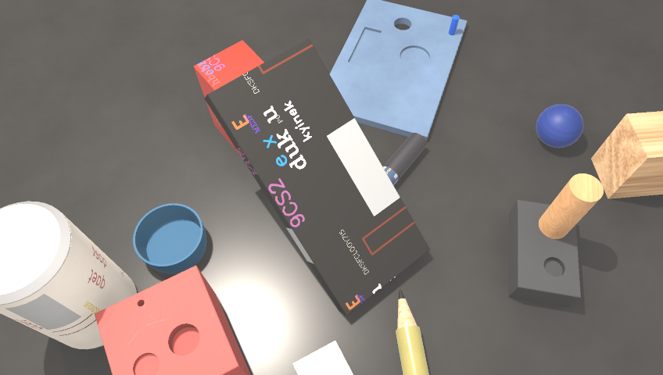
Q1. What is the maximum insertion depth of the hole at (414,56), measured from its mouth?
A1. 3mm.

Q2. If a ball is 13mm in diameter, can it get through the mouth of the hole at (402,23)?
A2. Yep.

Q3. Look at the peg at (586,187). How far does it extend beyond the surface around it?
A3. 62mm.

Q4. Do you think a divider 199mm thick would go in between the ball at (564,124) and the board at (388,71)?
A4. Nope.

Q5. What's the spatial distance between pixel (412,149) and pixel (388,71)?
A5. 105mm.

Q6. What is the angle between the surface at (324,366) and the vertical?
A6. 90 degrees.

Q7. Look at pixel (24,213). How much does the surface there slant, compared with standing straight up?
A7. 90 degrees.

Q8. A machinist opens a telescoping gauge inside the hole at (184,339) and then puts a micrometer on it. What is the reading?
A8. 20mm.

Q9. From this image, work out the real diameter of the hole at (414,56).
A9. 31mm.

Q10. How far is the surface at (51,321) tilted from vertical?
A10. 0 degrees.

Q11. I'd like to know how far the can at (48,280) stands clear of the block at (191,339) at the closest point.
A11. 5mm.

